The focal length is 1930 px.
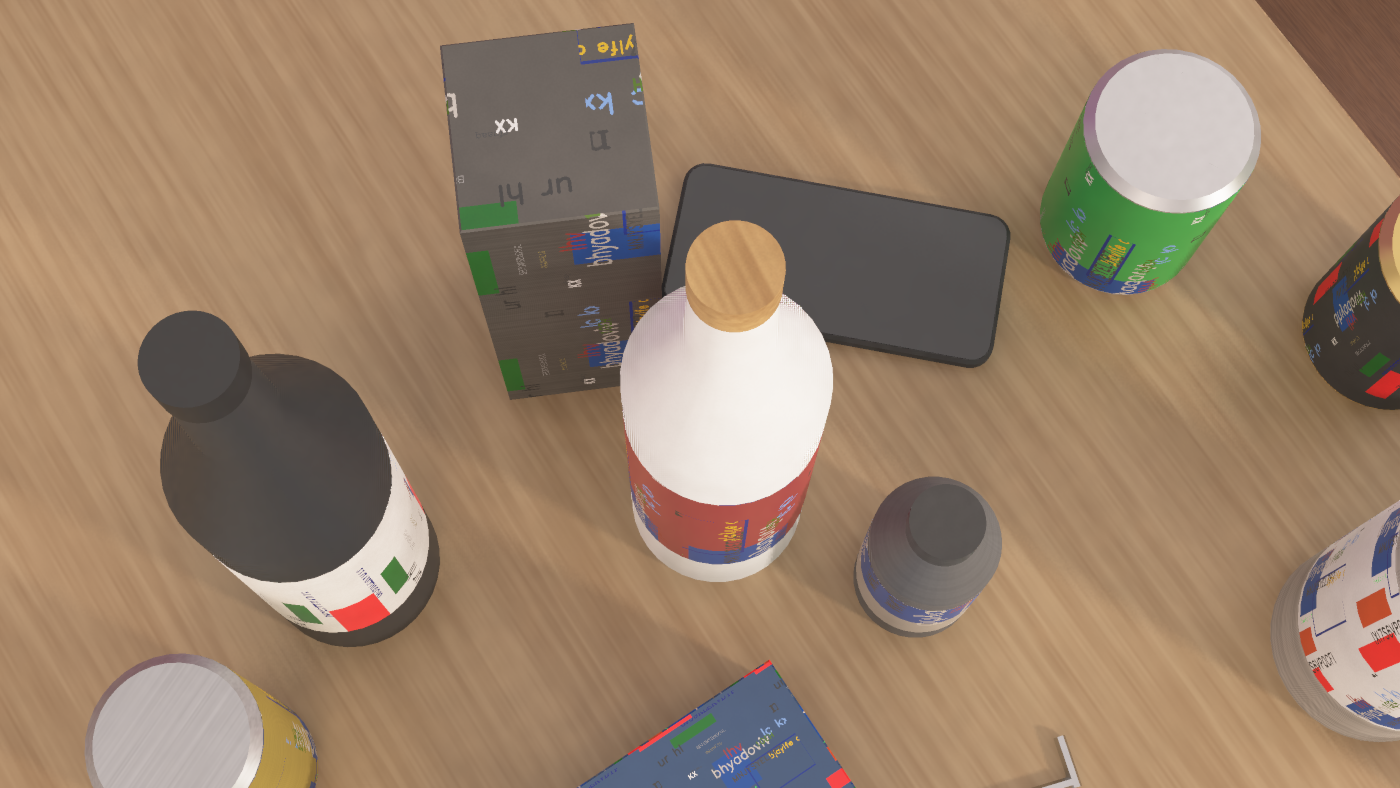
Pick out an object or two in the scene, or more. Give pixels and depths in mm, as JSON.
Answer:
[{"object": "phone", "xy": [863, 260], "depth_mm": 890}, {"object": "bottle", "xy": [926, 556], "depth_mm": 749}]

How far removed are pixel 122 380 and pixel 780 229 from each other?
0.308 metres

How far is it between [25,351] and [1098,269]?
0.489 meters

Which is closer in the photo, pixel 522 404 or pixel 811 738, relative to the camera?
pixel 811 738

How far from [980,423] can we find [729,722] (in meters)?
0.191

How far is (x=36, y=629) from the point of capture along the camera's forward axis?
84.7 centimetres

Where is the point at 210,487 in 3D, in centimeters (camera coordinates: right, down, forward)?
(-16.2, 3.1, 63.8)

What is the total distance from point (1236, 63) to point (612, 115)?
0.381 metres

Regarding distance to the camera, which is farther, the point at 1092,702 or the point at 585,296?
the point at 1092,702

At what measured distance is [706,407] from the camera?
0.647m

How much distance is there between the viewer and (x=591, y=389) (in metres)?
0.879

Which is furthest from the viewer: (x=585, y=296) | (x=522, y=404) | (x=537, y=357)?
(x=522, y=404)

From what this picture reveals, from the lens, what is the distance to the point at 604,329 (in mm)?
799

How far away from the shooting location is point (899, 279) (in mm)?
888

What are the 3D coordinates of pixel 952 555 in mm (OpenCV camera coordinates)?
(97, 62, 744)

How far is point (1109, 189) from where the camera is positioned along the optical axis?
0.800 metres

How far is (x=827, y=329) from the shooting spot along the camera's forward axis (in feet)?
2.890

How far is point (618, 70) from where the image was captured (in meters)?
0.694
